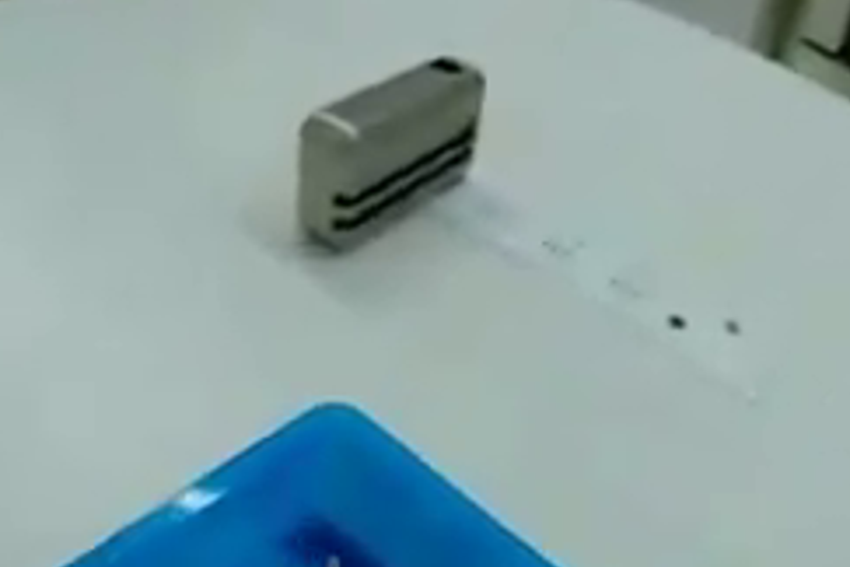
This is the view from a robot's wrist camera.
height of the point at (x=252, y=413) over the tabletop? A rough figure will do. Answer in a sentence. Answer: The point at (x=252, y=413) is 0 centimetres above the tabletop.
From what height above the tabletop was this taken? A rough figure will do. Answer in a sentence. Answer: The lens's height over the tabletop is 21 centimetres.
